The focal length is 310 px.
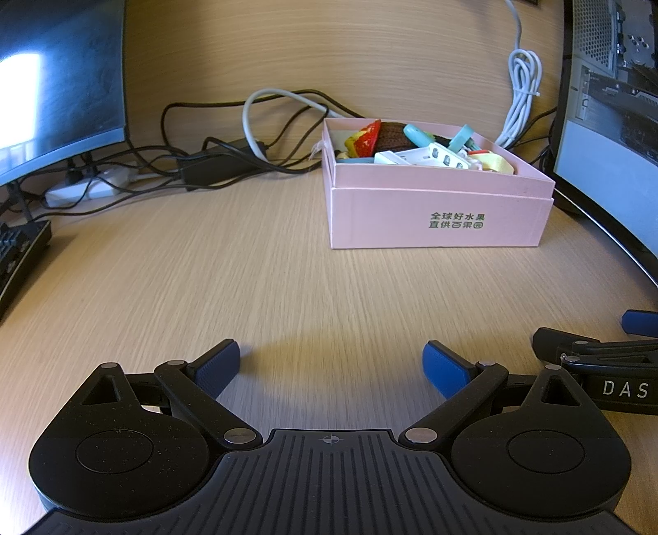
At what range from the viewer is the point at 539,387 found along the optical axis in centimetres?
7.1

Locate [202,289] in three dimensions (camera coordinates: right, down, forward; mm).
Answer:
(-93, 15, 210)

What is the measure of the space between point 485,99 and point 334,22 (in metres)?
0.255

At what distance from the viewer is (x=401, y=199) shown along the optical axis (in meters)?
0.225

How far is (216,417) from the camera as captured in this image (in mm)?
66

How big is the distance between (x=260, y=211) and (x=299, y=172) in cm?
9.8

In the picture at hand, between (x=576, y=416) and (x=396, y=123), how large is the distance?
32.5 cm

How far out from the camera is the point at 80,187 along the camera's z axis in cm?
35.6

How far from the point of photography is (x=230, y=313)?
193 millimetres

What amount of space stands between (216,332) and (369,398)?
0.100 meters

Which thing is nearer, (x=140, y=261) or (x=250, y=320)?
(x=250, y=320)

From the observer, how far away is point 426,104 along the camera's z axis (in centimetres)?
39.3

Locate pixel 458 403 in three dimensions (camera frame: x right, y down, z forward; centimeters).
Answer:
(3.5, 3.6, 7.3)

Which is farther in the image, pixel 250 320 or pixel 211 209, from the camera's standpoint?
pixel 211 209

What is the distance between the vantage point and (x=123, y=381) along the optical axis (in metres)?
0.072

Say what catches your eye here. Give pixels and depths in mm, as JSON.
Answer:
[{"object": "pink cardboard box", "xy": [435, 214], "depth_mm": 234}, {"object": "white power strip", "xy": [86, 189], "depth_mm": 355}]

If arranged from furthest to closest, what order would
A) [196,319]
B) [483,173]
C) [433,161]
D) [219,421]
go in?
[433,161] → [483,173] → [196,319] → [219,421]

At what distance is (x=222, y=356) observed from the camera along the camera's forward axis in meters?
0.119
